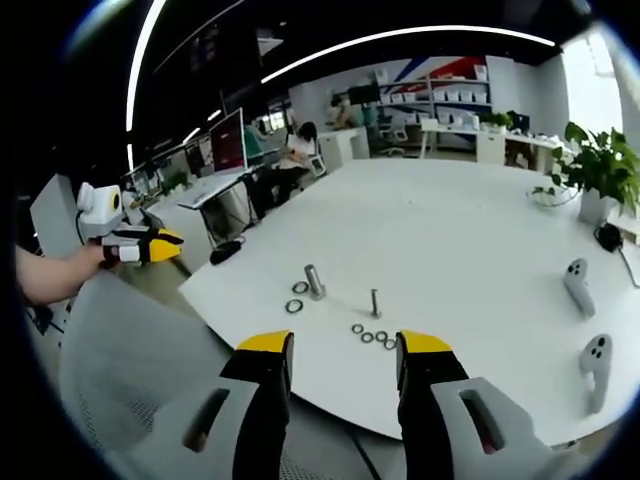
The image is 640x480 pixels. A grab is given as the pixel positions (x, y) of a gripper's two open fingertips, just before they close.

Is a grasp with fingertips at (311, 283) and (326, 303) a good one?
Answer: No

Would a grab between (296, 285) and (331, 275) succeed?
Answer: Yes

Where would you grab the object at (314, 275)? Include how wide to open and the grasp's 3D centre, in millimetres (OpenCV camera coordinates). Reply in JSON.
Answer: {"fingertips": [[300, 287], [327, 273]], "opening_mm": 53, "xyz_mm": [-37, 68, 364]}

